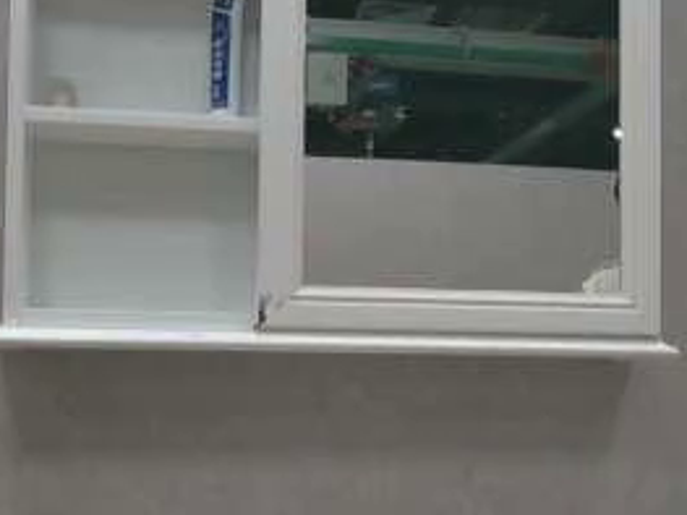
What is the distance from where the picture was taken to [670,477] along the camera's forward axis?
1300mm

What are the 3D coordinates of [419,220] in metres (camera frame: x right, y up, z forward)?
(0.087, 0.040, 1.205)

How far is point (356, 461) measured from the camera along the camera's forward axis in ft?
4.04

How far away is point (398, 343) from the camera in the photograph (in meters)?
1.14

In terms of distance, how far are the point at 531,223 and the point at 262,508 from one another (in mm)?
464

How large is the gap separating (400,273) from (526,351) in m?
0.17

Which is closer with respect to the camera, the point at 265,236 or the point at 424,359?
the point at 265,236

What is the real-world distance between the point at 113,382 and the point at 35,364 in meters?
0.09

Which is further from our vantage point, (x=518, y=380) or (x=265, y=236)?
(x=518, y=380)

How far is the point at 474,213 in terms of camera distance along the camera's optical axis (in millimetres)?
1217

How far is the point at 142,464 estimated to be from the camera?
46.81 inches

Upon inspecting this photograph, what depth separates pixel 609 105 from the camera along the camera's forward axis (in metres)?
1.25

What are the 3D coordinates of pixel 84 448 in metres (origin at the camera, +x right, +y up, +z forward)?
(-0.300, -0.222, 1.180)

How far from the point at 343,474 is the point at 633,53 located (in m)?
0.60

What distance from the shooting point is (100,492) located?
3.861ft

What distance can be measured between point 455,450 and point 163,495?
358mm

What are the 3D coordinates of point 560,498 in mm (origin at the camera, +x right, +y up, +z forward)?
(272, -301, 1271)

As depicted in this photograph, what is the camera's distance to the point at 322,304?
113.8 cm

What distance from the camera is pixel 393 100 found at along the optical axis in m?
1.21

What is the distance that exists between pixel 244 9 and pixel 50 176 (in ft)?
0.97
